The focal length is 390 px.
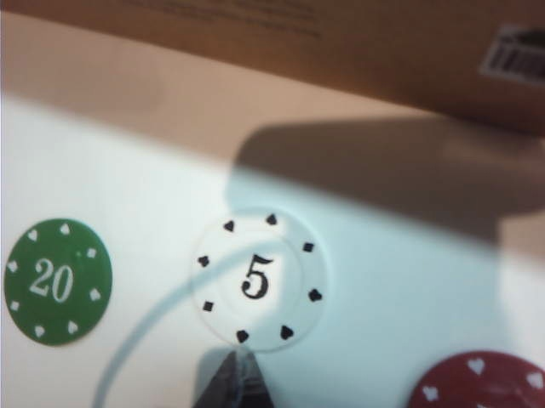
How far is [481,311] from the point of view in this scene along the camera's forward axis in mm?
92

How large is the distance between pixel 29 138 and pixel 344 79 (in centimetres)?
10.5

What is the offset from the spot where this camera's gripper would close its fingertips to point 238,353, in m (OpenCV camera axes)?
(-0.002, 0.004, 0.010)

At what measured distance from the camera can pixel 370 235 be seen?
0.328 ft

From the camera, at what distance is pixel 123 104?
121 millimetres

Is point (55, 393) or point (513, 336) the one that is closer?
point (513, 336)

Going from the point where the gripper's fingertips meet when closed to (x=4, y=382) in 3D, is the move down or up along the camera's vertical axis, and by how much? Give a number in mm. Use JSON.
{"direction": "down", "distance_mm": 21}

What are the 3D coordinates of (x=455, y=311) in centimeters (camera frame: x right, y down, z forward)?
(4.3, 2.6, 9.4)

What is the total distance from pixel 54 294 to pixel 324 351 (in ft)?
0.276

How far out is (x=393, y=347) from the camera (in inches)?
3.79

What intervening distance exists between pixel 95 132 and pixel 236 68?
0.050m

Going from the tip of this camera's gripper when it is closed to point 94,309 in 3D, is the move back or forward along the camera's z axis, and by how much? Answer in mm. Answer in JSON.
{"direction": "forward", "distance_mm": 21}

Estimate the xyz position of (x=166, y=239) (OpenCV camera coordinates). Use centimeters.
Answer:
(-3.3, 1.1, 11.4)

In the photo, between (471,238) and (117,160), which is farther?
(117,160)

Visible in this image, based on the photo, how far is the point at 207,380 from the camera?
0.352ft

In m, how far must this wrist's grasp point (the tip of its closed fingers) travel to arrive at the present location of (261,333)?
0.010

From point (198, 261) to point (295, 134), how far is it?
4.5cm

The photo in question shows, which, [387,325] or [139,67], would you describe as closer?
[387,325]

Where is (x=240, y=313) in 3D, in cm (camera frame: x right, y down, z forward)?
(-1.0, 3.0, 10.7)

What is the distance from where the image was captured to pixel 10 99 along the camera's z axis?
0.133m

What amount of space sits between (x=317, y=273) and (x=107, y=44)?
0.098m

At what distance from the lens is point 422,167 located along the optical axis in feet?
0.323

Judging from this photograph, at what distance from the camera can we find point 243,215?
109 millimetres

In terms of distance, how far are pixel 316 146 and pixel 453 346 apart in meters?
0.060

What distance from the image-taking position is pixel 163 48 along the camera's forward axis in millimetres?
120
